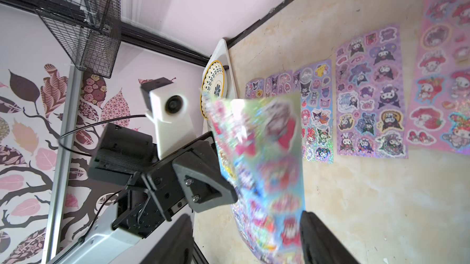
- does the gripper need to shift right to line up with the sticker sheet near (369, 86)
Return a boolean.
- true
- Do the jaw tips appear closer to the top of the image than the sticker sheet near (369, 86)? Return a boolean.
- false
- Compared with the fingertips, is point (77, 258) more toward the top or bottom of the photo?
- bottom
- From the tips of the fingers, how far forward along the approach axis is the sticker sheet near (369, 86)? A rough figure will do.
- 7 inches
